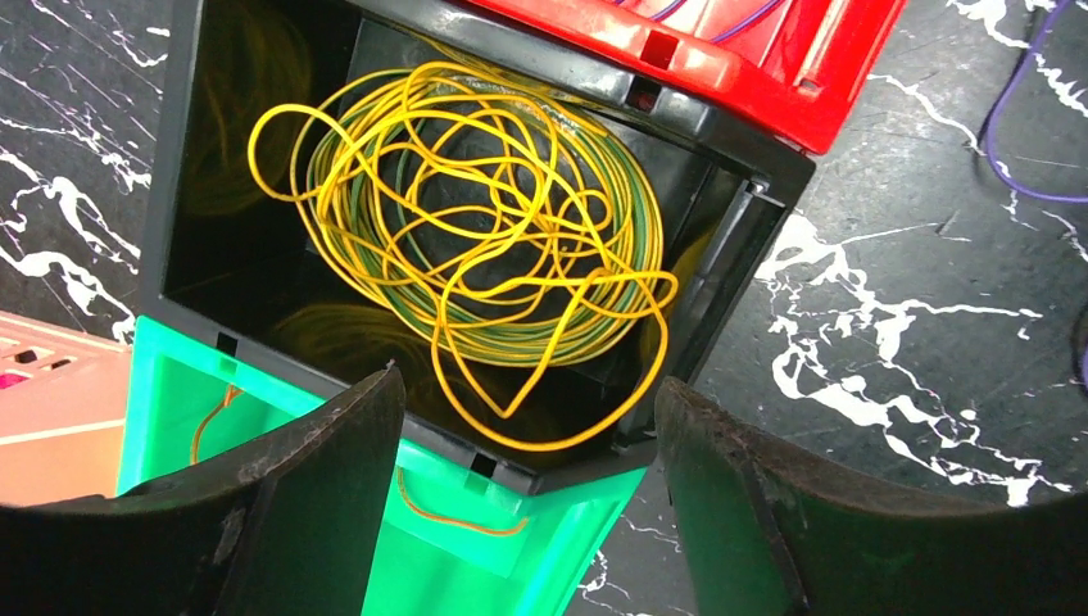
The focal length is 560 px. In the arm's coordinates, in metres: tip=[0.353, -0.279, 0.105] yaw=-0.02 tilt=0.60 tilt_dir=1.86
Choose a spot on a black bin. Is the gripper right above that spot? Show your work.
Black bin: pixel (239, 285)
Spot straight below the gripper: (563, 305)
Offset right in the picture ≈ -0.110 m
Offset up in the picture ≈ 0.012 m
Picture right, in the arm's axes = (cos(yaw), sin(yaw)) = (cos(-0.02), sin(-0.02)) = (1.000, -0.020)
Picture up, in the arm's axes = (-sin(yaw), cos(yaw)) = (0.020, 1.000)
Move = offset right × picture right + offset up × picture up = -0.110 × (1.000, -0.020) + 0.012 × (0.020, 1.000) = (-0.110, 0.014) m
New position = tip + move = (0.353, -0.279) + (-0.110, 0.014) = (0.243, -0.265) m
Length of the move = √((-0.110)² + 0.014²) = 0.111 m
Lined up (within 0.02 m)? 0.111 ≥ 0.02, so no
